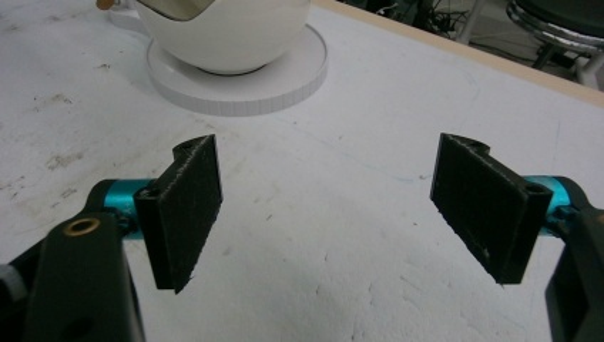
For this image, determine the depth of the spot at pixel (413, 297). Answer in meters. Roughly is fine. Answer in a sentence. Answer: The range from the camera to the spot at pixel (413, 297) is 0.16 meters.
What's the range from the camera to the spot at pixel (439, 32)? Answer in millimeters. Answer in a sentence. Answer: The distance from the camera to the spot at pixel (439, 32) is 1756 millimeters.
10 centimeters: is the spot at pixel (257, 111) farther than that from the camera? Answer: Yes.
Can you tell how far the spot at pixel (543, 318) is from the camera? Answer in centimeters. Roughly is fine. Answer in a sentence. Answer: The distance between the lens and the spot at pixel (543, 318) is 16 centimeters.
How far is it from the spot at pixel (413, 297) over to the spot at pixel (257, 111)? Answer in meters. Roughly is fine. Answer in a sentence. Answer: The 3D distance between the spot at pixel (413, 297) and the spot at pixel (257, 111) comes to 0.17 meters.
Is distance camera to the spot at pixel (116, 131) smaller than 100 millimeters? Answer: No.
